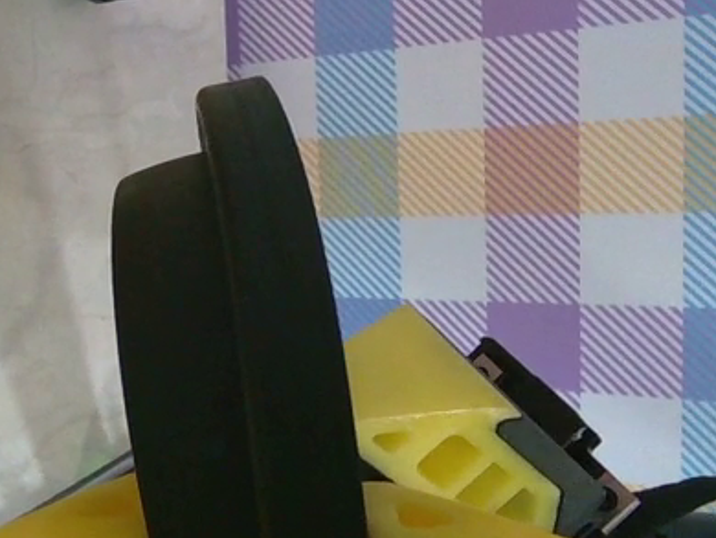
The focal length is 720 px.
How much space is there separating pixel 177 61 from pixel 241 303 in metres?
0.623

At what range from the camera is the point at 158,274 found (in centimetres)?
7.3

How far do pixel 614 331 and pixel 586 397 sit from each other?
0.235 feet

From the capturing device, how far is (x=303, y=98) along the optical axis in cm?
78.4

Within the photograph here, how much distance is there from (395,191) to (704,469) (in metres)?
0.391

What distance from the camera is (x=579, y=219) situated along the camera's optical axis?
0.725m

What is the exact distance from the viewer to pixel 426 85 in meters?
0.747

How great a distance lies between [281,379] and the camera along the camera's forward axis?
0.065 m

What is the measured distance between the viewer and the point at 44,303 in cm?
47.5

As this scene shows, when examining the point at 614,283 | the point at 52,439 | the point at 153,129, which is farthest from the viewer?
the point at 614,283

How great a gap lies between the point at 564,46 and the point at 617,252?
0.202 m

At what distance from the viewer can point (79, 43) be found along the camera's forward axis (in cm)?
50.3

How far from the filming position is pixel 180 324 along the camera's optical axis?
0.071 m

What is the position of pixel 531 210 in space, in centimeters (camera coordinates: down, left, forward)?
(-5.8, -16.8, 73.6)

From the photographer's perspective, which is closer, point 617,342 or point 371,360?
point 371,360

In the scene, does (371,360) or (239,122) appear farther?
(371,360)

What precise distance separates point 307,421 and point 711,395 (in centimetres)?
73.5

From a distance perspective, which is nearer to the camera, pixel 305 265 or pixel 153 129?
pixel 305 265

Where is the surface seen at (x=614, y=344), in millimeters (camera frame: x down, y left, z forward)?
(71, -243, 731)

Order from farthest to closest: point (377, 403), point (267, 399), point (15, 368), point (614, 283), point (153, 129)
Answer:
point (614, 283) → point (153, 129) → point (15, 368) → point (377, 403) → point (267, 399)

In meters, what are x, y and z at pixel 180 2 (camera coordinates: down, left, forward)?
(-0.246, 0.163, 0.640)

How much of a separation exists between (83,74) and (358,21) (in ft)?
1.119

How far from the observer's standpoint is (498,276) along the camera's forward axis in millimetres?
752
